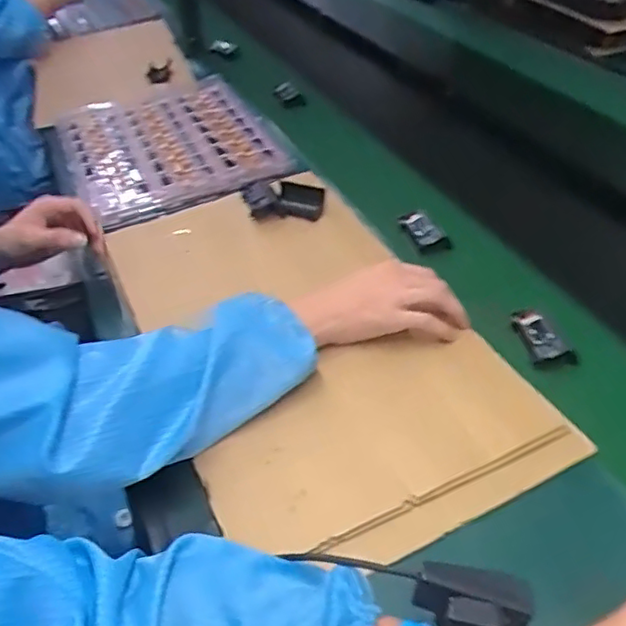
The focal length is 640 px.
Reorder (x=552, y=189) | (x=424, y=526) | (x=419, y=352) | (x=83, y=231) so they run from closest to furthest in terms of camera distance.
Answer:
(x=424, y=526) → (x=419, y=352) → (x=83, y=231) → (x=552, y=189)

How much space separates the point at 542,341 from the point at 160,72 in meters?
0.988

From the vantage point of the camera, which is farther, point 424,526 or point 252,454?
point 252,454

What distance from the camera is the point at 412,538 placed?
487 mm

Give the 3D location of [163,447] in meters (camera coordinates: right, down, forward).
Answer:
(-0.121, 0.109, 0.515)

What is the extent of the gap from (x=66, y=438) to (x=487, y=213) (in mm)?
1209

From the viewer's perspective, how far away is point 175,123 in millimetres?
1059

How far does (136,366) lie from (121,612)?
195 millimetres

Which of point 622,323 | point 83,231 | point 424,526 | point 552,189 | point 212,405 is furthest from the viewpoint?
point 552,189

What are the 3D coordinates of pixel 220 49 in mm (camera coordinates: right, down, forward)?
(-198, -564, 1361)

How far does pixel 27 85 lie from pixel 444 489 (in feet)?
4.358

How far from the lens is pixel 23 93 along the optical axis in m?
1.416

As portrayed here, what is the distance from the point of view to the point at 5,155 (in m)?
1.482

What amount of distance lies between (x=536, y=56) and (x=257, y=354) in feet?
4.261

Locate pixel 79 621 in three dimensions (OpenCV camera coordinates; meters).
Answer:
(-0.130, 0.172, 0.354)

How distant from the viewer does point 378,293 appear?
0.617 m

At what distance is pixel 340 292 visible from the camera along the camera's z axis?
636 mm

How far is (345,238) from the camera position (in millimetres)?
832

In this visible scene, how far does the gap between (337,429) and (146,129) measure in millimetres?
707

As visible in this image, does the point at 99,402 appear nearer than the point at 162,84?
Yes

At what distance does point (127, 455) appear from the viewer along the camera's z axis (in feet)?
1.628

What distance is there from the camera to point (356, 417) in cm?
56.7

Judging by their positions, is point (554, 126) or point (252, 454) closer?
point (252, 454)
